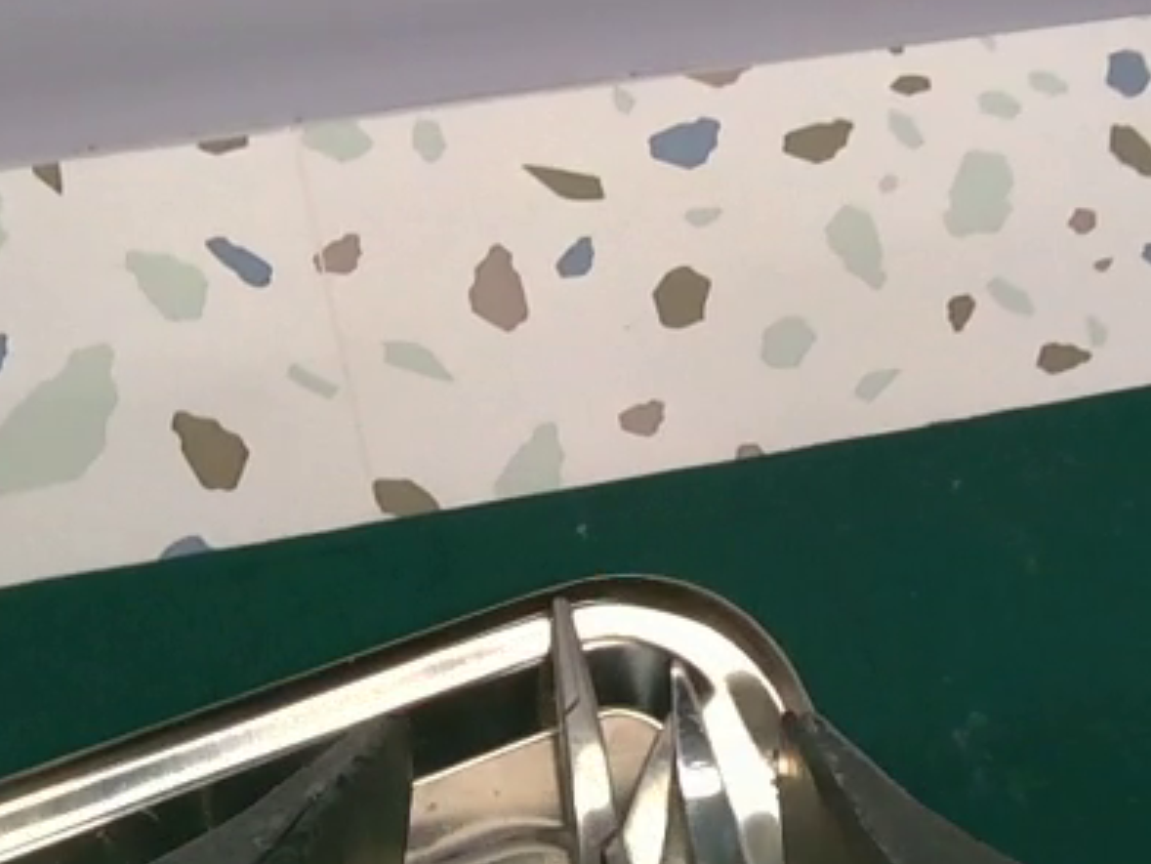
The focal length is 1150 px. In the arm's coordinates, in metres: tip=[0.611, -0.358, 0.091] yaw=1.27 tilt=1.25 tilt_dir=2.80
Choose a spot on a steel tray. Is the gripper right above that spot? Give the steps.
Steel tray: pixel (144, 783)
Going straight down, the gripper lands at: (570, 809)
Gap right in the image ~ -0.072 m
Gap up in the image ~ 0.003 m
Image right, in the arm's axes = (cos(yaw), sin(yaw)) = (cos(1.27), sin(1.27)) = (0.296, 0.955)
Image up, in the arm's axes = (-sin(yaw), cos(yaw)) = (-0.955, 0.296)
Move = gap right * image right + gap up * image up = -0.072 * (0.296, 0.955) + 0.003 * (-0.955, 0.296) = (-0.024, -0.068) m
Goal = tip + move = (0.611, -0.358) + (-0.024, -0.068) = (0.587, -0.426) m
Length of the move = sqrt((-0.024)**2 + (-0.068)**2) = 0.072 m
Lined up (within 0.02 m)? 0.072 >= 0.02, so no
